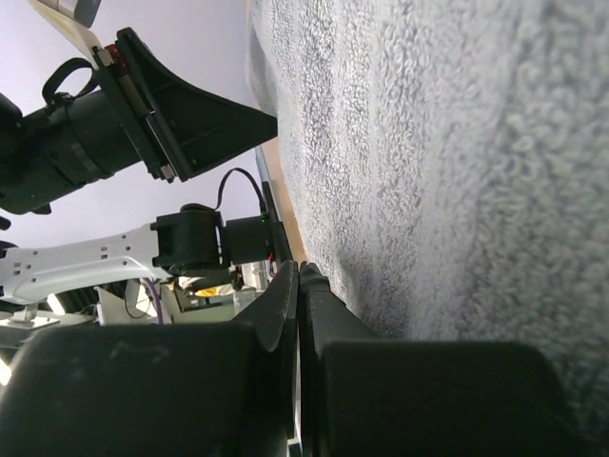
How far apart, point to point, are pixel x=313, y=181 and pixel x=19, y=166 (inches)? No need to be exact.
My estimate is 8 in.
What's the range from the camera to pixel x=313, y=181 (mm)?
Maybe 172 mm.
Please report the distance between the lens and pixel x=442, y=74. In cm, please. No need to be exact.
Maybe 7 cm.
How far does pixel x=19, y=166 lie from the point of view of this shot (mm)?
I'd say 246 mm.
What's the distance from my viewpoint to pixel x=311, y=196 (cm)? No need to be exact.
The depth is 18 cm.
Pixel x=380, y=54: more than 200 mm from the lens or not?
no
